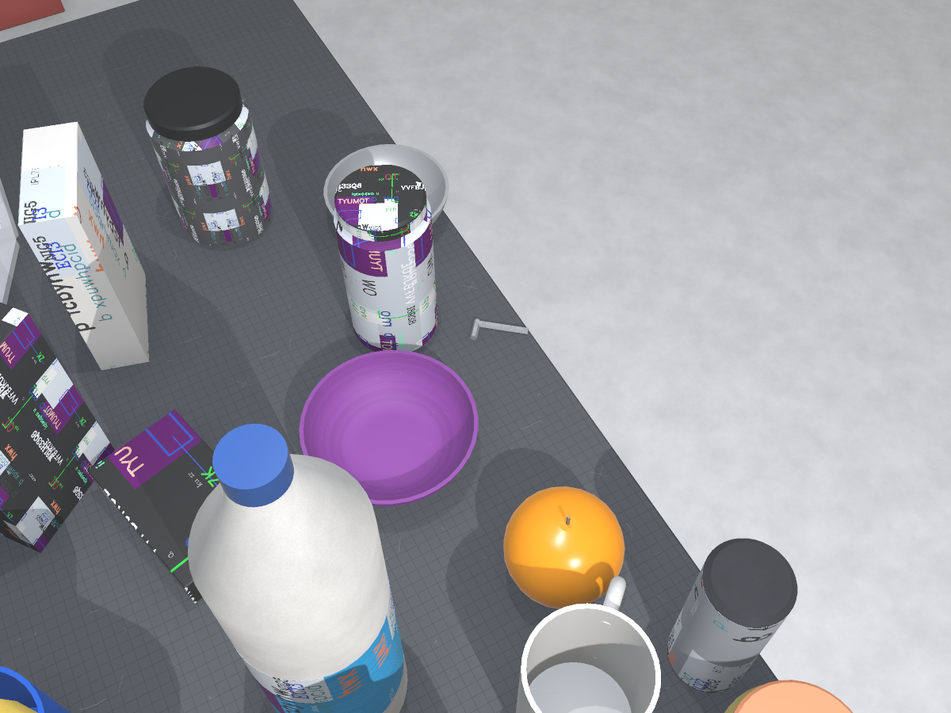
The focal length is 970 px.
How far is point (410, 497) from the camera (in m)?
0.684
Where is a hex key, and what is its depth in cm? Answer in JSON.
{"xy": [494, 326], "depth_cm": 80.7}
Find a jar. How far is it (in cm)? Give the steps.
Pixel: (387, 257)
Edge pixels: (341, 261), (432, 255)
Apparent span = √((432 − 341)² + (261 − 255)²) = 91 px
Actual span ≈ 6.7 cm
Depth = focal length × actual span ÷ apparent span = 970 × 6.7 ÷ 91 = 71.4 cm
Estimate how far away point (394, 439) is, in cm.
74.6
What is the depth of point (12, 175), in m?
0.915
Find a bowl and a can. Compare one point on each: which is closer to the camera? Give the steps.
Bowl: at (392, 424), depth ≈ 75.4 cm
Can: at (731, 614), depth ≈ 53.5 cm
Comparison: 53.5 < 75.4
Closer: can
